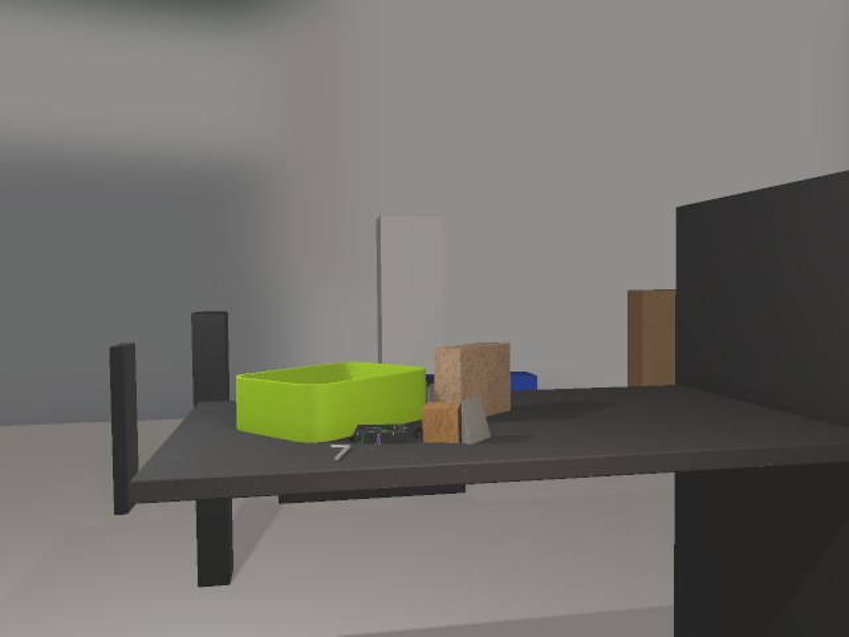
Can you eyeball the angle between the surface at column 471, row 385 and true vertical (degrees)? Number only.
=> 0
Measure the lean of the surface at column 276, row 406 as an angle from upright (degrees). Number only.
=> 0
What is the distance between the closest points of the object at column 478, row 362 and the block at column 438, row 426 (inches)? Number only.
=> 3.9
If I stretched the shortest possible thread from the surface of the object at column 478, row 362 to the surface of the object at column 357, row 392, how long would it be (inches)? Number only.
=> 1.0
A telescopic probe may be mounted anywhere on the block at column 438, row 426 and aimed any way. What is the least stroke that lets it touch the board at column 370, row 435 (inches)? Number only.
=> 1.0
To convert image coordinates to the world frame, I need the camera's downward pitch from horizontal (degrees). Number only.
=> 3
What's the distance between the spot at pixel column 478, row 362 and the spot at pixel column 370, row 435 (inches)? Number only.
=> 10.9
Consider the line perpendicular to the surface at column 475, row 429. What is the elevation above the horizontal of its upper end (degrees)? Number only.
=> 15
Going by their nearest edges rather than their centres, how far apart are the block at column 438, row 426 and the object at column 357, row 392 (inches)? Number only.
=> 3.8
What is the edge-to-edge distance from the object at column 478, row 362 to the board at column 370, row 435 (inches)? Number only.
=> 4.9
